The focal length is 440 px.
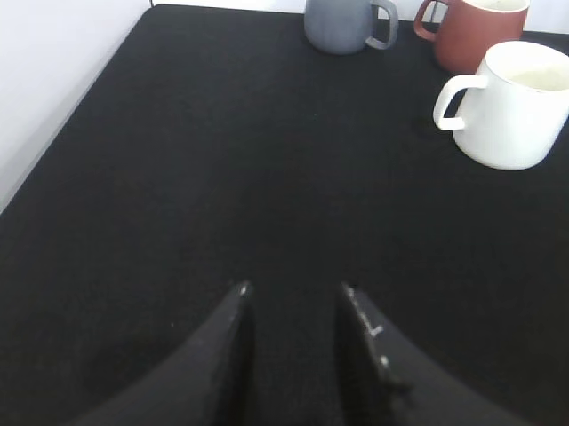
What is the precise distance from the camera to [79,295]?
305mm

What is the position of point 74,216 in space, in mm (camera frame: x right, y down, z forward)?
(-169, 14, 353)

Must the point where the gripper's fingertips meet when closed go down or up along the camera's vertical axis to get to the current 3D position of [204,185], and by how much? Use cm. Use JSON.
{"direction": "up", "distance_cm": 4.3}

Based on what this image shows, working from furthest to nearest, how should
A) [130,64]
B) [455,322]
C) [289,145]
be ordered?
[130,64], [289,145], [455,322]

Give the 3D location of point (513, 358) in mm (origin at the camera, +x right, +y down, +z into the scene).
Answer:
(149, 105, 287)

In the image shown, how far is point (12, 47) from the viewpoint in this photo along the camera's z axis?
457 mm

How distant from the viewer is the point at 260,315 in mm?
300

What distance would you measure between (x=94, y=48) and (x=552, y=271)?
21.51 inches

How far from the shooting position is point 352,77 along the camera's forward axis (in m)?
0.504

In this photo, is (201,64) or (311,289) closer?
(311,289)

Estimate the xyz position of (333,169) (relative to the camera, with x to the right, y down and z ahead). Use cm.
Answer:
(4.5, -2.7, 40.1)

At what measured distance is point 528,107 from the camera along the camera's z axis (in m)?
0.366

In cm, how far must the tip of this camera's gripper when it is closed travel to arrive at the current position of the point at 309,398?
17.0

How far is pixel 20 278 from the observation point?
313 mm

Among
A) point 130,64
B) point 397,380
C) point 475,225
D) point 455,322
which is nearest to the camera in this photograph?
point 397,380

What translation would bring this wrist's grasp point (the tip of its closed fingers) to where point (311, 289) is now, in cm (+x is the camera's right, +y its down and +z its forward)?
(1.7, 3.4, 19.5)

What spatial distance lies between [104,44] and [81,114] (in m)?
0.166

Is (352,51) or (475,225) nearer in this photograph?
(475,225)

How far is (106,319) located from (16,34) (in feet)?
1.112

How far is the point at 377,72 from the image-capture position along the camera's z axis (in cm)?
51.3

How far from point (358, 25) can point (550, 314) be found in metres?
0.361

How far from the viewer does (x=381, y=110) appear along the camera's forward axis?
1.519 feet

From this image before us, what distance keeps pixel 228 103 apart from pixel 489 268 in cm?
29.4

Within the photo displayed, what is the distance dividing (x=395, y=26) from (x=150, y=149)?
1.004 feet

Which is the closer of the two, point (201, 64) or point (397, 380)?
point (397, 380)

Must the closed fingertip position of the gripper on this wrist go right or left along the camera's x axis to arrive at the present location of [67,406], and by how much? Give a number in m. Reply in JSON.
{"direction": "left", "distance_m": 0.129}

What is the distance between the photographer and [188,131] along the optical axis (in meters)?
0.430
